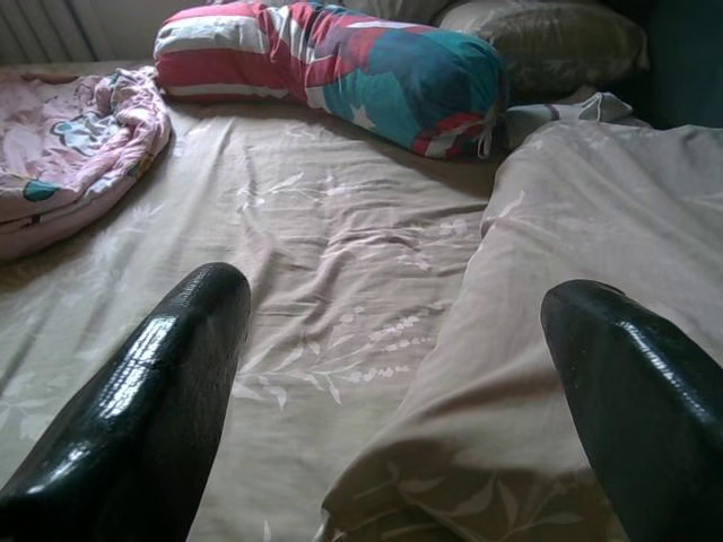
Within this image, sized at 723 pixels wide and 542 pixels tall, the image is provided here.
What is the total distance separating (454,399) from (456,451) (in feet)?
0.119

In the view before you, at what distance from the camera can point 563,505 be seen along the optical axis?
0.936 feet

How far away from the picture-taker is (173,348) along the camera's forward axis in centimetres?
6.7

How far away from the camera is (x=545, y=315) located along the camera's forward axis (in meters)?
0.104

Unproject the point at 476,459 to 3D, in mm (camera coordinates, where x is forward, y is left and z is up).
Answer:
(304, -77, -128)

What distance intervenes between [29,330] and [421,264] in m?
0.501

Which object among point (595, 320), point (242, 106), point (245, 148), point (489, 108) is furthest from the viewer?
point (242, 106)

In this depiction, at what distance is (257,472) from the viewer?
401mm

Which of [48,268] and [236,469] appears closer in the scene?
[236,469]

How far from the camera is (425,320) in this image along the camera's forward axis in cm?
53.4

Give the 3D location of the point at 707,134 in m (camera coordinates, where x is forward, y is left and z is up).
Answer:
(0.570, -0.442, 0.173)

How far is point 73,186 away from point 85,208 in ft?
0.114

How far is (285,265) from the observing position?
62.2cm

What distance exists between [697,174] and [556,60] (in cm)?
45.3

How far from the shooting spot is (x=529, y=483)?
0.955 feet

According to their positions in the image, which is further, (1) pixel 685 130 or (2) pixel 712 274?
(1) pixel 685 130

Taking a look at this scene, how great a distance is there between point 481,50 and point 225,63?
554mm

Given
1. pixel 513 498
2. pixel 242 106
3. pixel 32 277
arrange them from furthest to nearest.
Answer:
pixel 242 106
pixel 32 277
pixel 513 498

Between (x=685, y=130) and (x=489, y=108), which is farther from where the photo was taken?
(x=489, y=108)

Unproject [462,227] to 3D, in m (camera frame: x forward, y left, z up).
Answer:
(0.661, -0.146, 0.062)

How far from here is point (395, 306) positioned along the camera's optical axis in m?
0.555

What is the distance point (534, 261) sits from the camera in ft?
1.476

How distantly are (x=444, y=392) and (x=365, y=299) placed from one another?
24.2 cm
